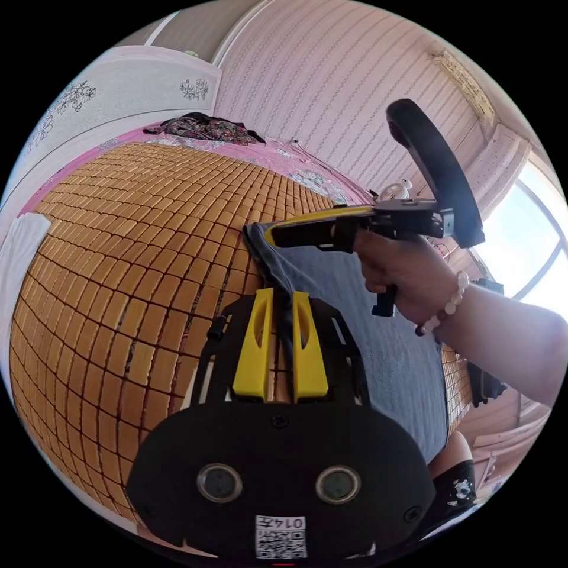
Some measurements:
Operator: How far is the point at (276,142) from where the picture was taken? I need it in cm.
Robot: 107.1 centimetres.
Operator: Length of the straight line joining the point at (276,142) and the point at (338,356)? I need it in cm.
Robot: It's about 159.9 centimetres.
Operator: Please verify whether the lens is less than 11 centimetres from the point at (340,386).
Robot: yes
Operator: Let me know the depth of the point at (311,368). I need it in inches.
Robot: It's 2.7 inches away.
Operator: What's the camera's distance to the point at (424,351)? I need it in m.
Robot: Somewhere near 0.339 metres.
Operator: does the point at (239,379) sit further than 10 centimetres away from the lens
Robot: no
